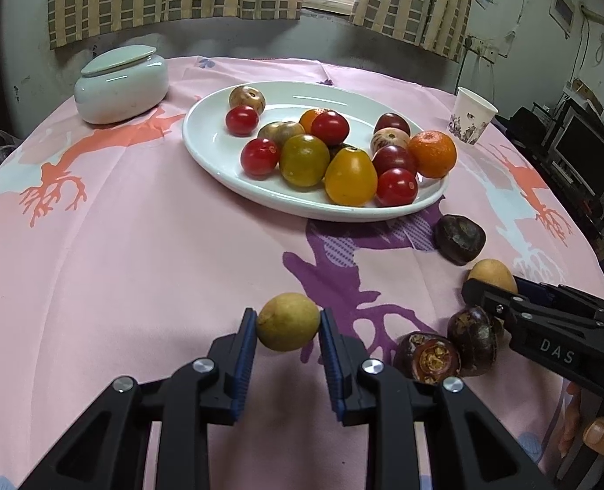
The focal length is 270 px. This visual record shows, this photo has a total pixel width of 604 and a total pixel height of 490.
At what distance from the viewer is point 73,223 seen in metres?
0.152

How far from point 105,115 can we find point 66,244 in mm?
199

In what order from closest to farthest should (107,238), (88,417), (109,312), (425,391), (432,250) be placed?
1. (88,417)
2. (425,391)
3. (109,312)
4. (107,238)
5. (432,250)

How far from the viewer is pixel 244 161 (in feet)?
0.623

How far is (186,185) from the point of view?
194 mm

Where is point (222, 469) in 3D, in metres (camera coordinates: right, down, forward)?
(-0.035, 0.105, 0.089)

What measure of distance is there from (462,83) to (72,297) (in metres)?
1.385

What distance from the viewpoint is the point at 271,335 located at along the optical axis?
109mm

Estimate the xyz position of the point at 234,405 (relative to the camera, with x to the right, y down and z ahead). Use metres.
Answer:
(-0.019, 0.046, 0.066)

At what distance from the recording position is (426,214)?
0.224 m

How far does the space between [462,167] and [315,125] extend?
0.229m

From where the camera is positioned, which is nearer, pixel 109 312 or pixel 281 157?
pixel 109 312

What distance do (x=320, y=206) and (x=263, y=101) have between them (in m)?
0.178

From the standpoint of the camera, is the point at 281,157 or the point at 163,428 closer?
the point at 163,428

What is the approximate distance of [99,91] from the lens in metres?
0.211

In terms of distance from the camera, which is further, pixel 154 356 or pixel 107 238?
pixel 107 238

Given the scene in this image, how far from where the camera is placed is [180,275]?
0.486 feet

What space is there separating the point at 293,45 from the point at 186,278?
0.965 meters

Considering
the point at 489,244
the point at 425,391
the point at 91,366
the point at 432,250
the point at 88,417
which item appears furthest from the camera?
the point at 489,244

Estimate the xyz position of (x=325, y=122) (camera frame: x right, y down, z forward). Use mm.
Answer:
(19, -97, 196)

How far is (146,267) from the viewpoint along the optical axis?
146mm

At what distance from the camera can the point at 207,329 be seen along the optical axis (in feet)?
0.433

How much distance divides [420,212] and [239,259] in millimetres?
162
